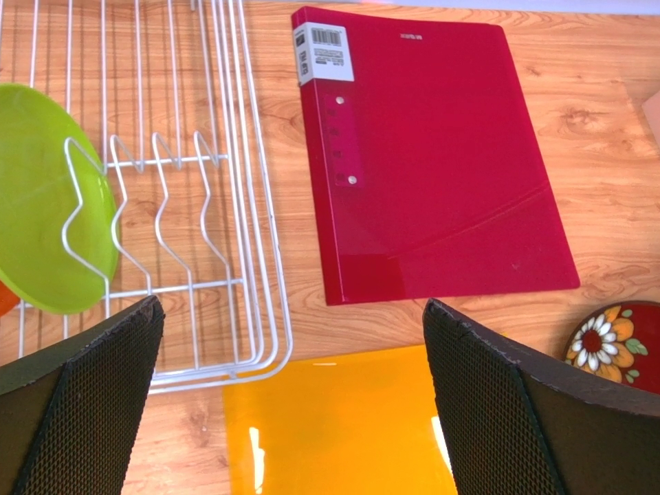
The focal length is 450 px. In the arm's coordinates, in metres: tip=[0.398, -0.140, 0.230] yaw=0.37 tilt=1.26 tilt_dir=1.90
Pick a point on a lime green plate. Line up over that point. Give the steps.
Lime green plate: pixel (14, 188)
Going straight down, the gripper lands at: (259, 377)
Offset right in the image ≈ -0.157 m
Offset up in the image ≈ 0.096 m
Image right, in the arm's axes = (cos(yaw), sin(yaw)) = (cos(0.37), sin(0.37)) = (0.932, 0.362)
Image up, in the arm's axes = (-sin(yaw), cos(yaw)) = (-0.362, 0.932)
Move = offset right × image right + offset up × image up = -0.157 × (0.932, 0.362) + 0.096 × (-0.362, 0.932) = (-0.181, 0.033) m
Goal = tip + move = (0.398, -0.140) + (-0.181, 0.033) = (0.217, -0.107) m
Length of the move = √((-0.181)² + 0.033²) = 0.184 m
Lined up already (within 0.02 m)? 0.184 ≥ 0.02, so no
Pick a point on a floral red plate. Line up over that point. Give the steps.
Floral red plate: pixel (643, 344)
Going straight down, the gripper lands at: (259, 377)
Offset right in the image ≈ 0.337 m
Offset up in the image ≈ 0.033 m
Image right, in the arm's axes = (cos(yaw), sin(yaw)) = (cos(0.37), sin(0.37)) = (0.932, 0.362)
Image up, in the arm's axes = (-sin(yaw), cos(yaw)) = (-0.362, 0.932)
Move = offset right × image right + offset up × image up = 0.337 × (0.932, 0.362) + 0.033 × (-0.362, 0.932) = (0.302, 0.153) m
Goal = tip + move = (0.398, -0.140) + (0.302, 0.153) = (0.700, 0.013) m
Length of the move = √(0.302² + 0.153²) = 0.339 m
Lined up already (within 0.02 m)? 0.339 ≥ 0.02, so no
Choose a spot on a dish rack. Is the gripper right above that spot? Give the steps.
Dish rack: pixel (142, 64)
Going straight down, the gripper lands at: (259, 377)
Offset right in the image ≈ -0.124 m
Offset up in the image ≈ 0.288 m
Image right, in the arm's axes = (cos(yaw), sin(yaw)) = (cos(0.37), sin(0.37)) = (0.932, 0.362)
Image up, in the arm's axes = (-sin(yaw), cos(yaw)) = (-0.362, 0.932)
Move = offset right × image right + offset up × image up = -0.124 × (0.932, 0.362) + 0.288 × (-0.362, 0.932) = (-0.220, 0.224) m
Goal = tip + move = (0.398, -0.140) + (-0.220, 0.224) = (0.178, 0.084) m
Length of the move = √((-0.220)² + 0.224²) = 0.314 m
Lined up (within 0.02 m)? 0.314 ≥ 0.02, so no
